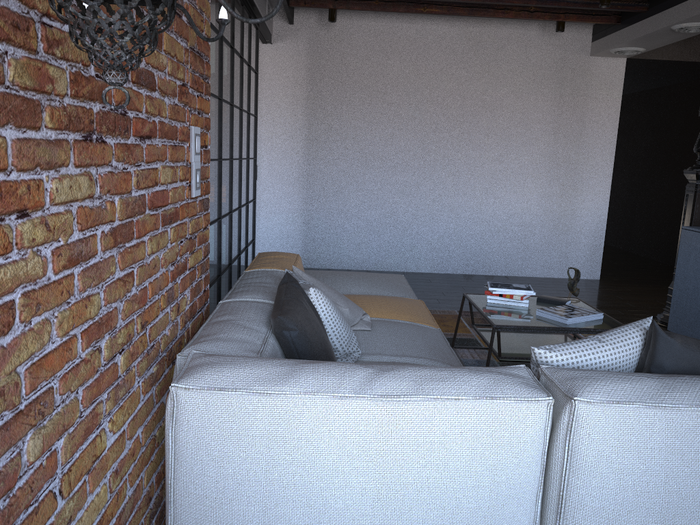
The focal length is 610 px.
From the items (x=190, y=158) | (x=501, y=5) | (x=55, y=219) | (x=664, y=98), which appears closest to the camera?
(x=55, y=219)

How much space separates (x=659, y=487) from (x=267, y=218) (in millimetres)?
5472

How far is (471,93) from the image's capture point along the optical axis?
650cm

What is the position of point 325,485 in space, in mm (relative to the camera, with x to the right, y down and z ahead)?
(-65, 570, 1577)

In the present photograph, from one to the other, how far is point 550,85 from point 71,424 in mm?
6332

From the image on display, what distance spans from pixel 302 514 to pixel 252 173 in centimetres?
420

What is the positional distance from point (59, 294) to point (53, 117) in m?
0.33

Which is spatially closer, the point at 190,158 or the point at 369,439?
the point at 369,439

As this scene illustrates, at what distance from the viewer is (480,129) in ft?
21.5

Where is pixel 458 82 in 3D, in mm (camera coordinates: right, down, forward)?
(1156, -1964, 6469)

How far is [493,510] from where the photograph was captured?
1.62 metres

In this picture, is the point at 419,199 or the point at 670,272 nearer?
the point at 419,199

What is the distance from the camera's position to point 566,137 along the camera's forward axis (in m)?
6.61

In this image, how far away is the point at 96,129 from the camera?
4.38ft

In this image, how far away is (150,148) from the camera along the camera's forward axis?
172 cm

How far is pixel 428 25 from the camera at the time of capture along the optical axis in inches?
250

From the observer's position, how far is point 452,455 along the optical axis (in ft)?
5.22

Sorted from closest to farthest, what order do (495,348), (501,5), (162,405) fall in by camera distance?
(162,405)
(495,348)
(501,5)

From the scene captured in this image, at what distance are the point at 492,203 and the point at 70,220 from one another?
5.93 metres

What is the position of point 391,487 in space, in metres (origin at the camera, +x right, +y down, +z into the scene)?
(0.11, 0.58, 1.58)

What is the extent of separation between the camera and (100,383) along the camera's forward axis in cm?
141

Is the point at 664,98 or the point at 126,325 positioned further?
the point at 664,98

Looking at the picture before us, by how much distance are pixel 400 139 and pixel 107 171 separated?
5395 mm
